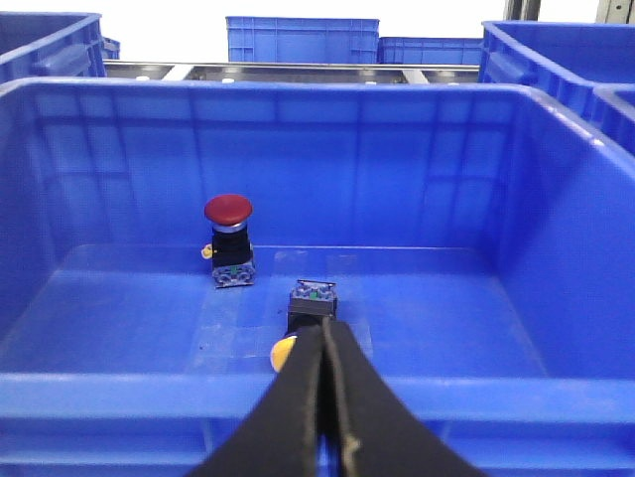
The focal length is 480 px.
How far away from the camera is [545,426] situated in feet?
0.521

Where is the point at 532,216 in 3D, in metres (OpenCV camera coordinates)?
(0.158, -0.009, 0.366)

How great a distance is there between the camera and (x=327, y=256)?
42.8cm

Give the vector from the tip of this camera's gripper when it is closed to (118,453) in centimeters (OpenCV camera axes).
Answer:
(-6.5, 3.9, 3.8)

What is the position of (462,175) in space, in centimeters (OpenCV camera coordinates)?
(12.0, -4.5, 41.2)

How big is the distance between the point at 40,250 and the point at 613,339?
401 millimetres

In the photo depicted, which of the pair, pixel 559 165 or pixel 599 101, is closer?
pixel 559 165

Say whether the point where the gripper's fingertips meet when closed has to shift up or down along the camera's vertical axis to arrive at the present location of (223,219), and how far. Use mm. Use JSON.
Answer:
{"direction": "up", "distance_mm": 39}

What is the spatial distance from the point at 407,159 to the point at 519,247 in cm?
11.3

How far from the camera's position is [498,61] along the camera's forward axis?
59.3 cm

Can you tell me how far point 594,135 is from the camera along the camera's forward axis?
302 mm

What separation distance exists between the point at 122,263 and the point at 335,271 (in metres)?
0.182

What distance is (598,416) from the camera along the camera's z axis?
0.462 ft

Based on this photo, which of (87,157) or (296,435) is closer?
(296,435)

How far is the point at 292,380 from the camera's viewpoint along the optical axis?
8.8 centimetres

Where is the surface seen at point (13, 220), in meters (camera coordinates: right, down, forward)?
(-0.220, -0.006, 0.351)

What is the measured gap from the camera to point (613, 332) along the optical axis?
267 millimetres

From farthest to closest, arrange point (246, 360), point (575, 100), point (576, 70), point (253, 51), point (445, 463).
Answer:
point (253, 51) > point (576, 70) > point (575, 100) > point (246, 360) > point (445, 463)

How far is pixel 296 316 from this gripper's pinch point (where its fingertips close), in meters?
0.224

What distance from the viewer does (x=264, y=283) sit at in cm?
39.6

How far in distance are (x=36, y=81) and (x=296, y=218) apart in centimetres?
22.2

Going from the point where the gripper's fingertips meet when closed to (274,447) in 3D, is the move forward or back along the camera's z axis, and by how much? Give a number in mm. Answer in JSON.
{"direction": "back", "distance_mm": 49}

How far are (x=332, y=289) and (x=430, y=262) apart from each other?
114 millimetres

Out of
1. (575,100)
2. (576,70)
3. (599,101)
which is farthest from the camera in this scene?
(576,70)

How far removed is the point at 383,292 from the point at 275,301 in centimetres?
8.7

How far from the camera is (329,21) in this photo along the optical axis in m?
1.001

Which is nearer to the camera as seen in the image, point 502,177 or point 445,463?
point 445,463
